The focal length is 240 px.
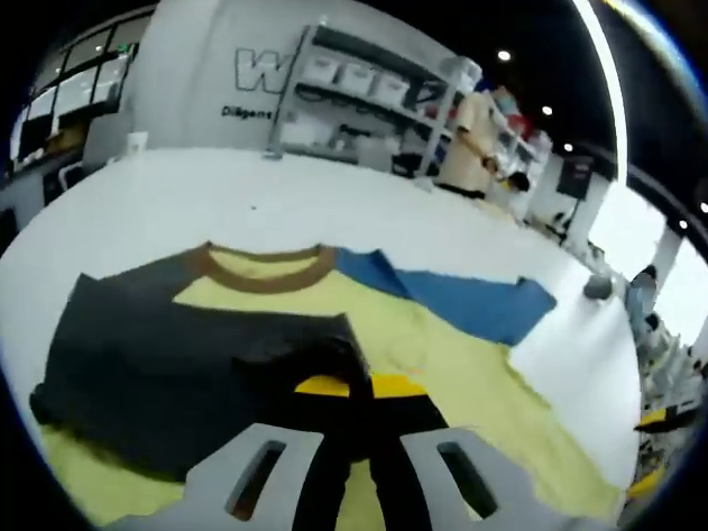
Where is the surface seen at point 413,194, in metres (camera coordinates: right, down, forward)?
(0.168, -0.201, 0.644)

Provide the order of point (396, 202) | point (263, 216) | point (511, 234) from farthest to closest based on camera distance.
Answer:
1. point (511, 234)
2. point (396, 202)
3. point (263, 216)

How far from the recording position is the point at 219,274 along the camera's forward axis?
174mm

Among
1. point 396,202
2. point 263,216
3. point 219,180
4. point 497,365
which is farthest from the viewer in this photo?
point 396,202

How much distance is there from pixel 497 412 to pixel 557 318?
259mm

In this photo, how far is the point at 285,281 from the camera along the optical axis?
7.57 inches

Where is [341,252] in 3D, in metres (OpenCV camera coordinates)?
(-0.013, -0.014, 0.251)

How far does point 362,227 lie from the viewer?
34.3 centimetres

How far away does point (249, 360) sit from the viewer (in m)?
0.121

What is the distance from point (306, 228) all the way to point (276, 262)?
9.6 centimetres

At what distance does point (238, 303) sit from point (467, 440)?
0.525 ft

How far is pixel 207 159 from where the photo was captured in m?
0.497

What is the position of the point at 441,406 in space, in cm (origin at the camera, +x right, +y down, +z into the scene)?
(5.5, 9.0, 12.6)

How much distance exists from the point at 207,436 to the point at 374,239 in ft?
0.936

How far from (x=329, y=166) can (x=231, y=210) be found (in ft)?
1.543

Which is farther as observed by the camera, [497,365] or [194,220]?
[194,220]

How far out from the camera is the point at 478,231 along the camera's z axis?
1.719ft

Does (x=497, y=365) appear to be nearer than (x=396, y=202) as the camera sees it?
Yes

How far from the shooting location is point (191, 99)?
1.188m

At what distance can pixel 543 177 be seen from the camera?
3145 mm

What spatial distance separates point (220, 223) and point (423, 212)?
409mm

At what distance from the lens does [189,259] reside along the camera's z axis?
0.178m

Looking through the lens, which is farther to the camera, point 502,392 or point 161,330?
point 502,392
